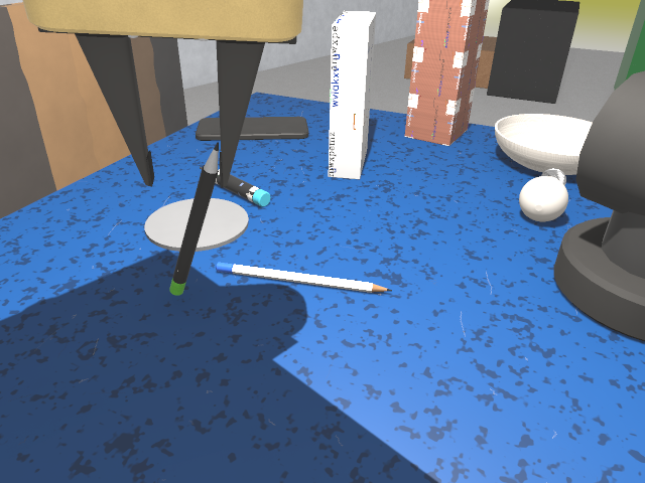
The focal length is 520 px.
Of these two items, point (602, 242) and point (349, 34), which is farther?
point (349, 34)

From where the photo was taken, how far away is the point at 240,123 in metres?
0.305

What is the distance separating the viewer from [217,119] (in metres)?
0.737

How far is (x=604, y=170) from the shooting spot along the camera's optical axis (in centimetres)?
36.2

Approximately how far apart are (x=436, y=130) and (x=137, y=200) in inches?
15.25

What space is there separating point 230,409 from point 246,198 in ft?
0.889

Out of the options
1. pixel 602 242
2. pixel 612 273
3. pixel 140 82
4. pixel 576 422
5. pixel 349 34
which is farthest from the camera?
pixel 140 82

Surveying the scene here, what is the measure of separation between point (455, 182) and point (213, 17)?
0.398 meters

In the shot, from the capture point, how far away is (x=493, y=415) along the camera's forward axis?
31.0cm

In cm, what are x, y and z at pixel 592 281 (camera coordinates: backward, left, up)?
(-37.5, -19.6, -2.9)

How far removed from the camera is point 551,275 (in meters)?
0.435

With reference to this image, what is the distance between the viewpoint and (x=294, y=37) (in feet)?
0.910

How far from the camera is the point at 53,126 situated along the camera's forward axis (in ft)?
2.370

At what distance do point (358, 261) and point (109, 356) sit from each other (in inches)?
8.29

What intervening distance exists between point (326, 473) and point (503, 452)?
10.0cm

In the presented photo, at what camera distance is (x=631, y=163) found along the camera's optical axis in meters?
0.344

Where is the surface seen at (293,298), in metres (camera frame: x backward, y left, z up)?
(-0.403, 0.022, -0.044)

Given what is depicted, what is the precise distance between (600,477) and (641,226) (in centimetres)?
17.8

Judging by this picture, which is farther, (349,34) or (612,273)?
(349,34)

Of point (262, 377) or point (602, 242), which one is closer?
point (262, 377)

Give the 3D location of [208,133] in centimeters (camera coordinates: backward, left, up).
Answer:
(-68.8, 15.2, 14.4)

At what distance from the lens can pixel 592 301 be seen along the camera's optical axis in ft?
1.245

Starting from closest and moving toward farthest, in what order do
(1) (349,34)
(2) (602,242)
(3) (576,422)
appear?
(3) (576,422) < (2) (602,242) < (1) (349,34)
